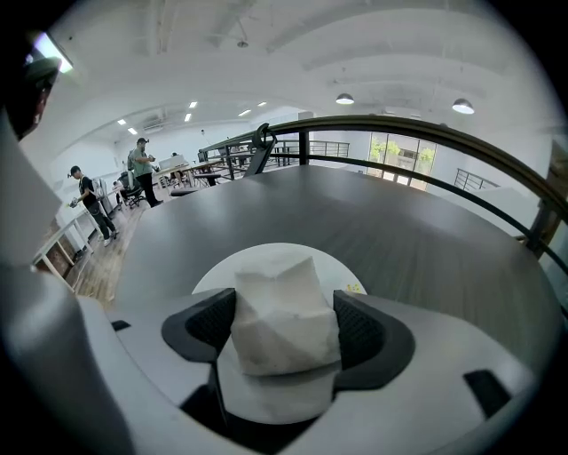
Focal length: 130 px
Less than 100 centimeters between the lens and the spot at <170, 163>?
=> no
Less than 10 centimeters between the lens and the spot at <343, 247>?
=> no
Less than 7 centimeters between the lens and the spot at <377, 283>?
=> no
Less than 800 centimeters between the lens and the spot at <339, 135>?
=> yes
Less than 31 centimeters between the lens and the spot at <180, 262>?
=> yes
